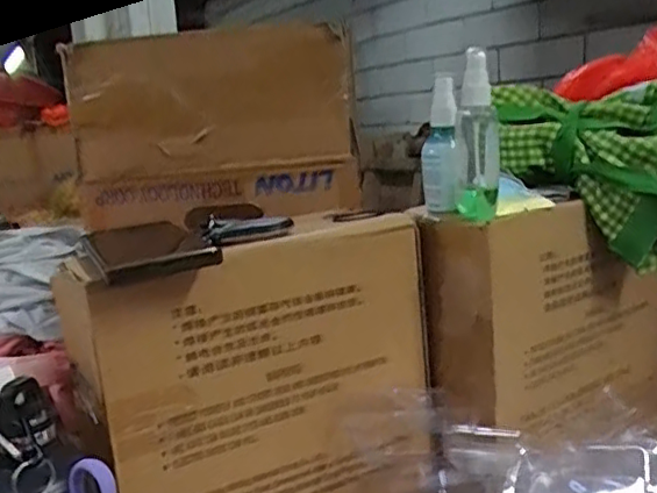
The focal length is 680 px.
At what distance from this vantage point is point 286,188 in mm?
776

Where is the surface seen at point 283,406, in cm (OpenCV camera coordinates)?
(-3.7, 13.0, 55.3)

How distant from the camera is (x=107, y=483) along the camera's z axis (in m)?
0.360

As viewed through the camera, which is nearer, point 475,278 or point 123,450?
point 123,450

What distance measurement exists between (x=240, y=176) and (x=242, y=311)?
28.1 cm

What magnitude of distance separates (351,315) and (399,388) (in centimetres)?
8.5

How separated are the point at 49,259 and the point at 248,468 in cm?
27.5

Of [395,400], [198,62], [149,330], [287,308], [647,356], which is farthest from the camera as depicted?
[198,62]

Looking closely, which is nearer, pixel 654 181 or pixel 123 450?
pixel 123 450

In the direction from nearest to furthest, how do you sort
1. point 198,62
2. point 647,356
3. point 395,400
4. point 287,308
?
point 287,308
point 395,400
point 647,356
point 198,62

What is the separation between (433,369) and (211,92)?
1.424 feet

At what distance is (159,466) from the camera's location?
1.664ft

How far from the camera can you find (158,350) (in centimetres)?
49.6

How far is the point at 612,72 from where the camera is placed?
2.466 ft

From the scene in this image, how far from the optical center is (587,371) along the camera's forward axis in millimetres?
659

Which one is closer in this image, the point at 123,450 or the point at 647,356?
the point at 123,450

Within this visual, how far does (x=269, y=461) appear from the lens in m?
0.552

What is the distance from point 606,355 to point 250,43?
534 millimetres

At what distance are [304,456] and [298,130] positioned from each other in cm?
46.0

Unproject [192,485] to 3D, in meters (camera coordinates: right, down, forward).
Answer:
(-0.104, 0.183, 0.523)

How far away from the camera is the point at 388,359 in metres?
0.597

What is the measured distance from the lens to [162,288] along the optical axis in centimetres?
48.5

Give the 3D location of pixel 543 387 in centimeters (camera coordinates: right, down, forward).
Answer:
(19.7, 12.9, 62.4)
